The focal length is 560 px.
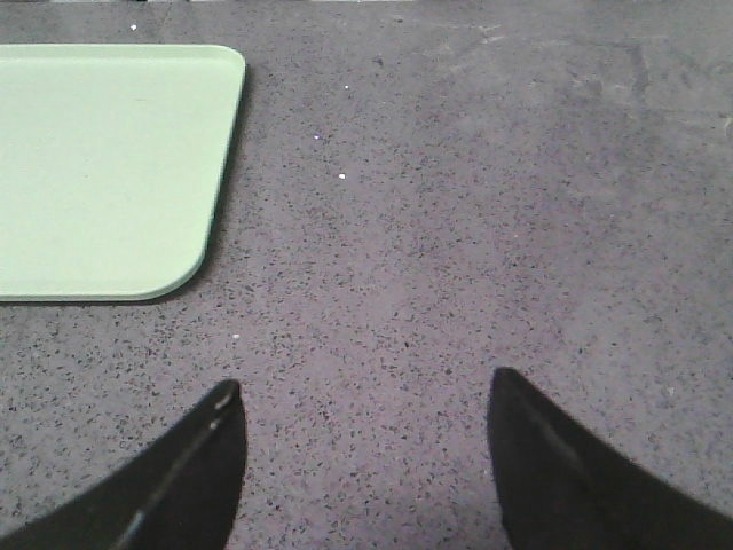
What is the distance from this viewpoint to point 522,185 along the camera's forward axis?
1.289 feet

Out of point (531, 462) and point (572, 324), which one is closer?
point (531, 462)

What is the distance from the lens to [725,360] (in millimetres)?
304

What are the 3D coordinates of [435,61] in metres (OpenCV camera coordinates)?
(0.063, -0.175, 0.495)

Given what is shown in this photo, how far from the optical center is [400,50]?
50.7 cm

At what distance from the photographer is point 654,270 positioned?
0.344 metres

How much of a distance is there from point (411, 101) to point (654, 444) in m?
0.301

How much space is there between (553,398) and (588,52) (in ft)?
1.139

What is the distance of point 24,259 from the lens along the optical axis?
1.130 ft

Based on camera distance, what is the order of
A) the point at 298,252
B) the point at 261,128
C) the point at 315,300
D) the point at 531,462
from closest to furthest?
the point at 531,462 → the point at 315,300 → the point at 298,252 → the point at 261,128

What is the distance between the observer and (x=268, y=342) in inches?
12.25

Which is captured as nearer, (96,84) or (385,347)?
(385,347)

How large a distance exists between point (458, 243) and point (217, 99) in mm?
232

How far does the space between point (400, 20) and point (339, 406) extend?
1.313 feet

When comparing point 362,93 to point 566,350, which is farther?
point 362,93

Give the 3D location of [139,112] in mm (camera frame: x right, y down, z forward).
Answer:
(-173, -115, 438)

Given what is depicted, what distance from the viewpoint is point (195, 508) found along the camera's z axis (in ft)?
0.271

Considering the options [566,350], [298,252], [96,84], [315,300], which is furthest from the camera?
[96,84]

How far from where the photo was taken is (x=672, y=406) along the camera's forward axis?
288 millimetres

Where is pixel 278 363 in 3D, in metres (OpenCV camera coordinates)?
(-0.045, 0.055, 0.303)

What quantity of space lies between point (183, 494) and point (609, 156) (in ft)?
1.329

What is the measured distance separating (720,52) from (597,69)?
121 mm

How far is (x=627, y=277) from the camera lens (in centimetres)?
34.0
